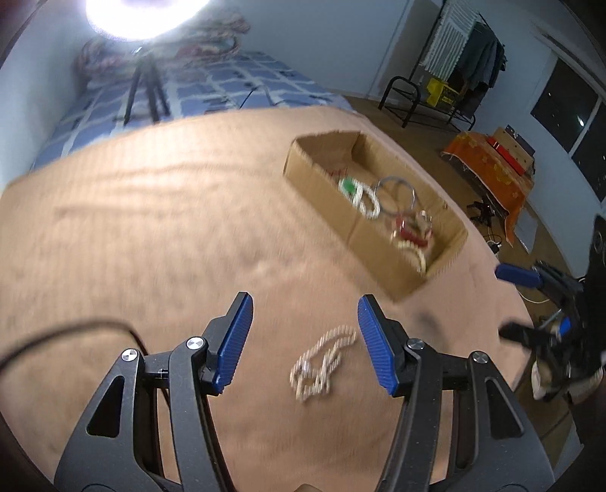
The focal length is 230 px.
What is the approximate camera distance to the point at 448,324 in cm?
26.3

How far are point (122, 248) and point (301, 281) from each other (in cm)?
21.8

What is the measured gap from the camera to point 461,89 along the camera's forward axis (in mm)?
1624

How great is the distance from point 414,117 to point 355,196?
2.210 metres

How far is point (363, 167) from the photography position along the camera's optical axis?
1.357 feet

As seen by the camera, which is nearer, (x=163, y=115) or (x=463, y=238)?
(x=463, y=238)

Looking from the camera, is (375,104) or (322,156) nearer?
(322,156)

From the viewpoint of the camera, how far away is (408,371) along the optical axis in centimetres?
6.2

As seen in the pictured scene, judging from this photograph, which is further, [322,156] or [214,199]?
[322,156]

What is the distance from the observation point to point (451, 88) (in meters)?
1.540

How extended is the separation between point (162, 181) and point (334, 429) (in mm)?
374

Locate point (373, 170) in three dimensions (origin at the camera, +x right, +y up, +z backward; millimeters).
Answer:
(127, 126, -401)

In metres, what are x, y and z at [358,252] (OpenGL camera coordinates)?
(0.067, -0.016, -0.281)

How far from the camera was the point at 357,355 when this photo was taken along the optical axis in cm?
21.8

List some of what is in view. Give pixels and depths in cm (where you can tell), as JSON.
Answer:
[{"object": "box", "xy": [322, 189], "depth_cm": 28.3}, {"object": "pale beaded necklace", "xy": [324, 363]}, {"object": "tan cloth", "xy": [152, 235], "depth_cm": 23.8}]

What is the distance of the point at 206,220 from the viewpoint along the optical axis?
270 mm

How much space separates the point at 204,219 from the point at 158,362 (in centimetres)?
22.7

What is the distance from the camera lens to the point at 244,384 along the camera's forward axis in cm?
17.7
